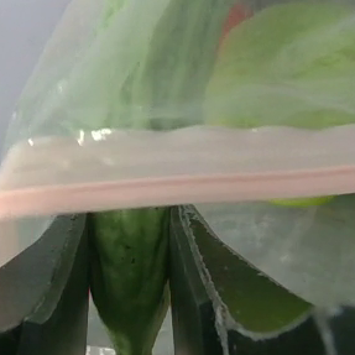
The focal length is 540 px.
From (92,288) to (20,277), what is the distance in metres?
0.040

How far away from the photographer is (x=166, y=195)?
0.114m

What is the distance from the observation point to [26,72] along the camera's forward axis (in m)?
0.640

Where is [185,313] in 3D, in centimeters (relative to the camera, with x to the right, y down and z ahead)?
(0.1, 2.5, 10.0)

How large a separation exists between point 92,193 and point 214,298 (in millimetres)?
38

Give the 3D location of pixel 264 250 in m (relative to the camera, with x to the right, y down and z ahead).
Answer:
(0.048, 0.041, 0.308)

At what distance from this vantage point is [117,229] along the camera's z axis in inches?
4.75

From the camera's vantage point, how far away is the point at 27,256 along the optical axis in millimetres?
98

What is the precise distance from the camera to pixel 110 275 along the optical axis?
122mm

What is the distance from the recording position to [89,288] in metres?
0.123

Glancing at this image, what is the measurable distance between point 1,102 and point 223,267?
592 millimetres

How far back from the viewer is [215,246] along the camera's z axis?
0.106 m

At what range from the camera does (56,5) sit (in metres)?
0.640

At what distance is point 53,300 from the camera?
3.10 inches

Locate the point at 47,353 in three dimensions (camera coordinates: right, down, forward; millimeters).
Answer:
(-17, 23, 70)
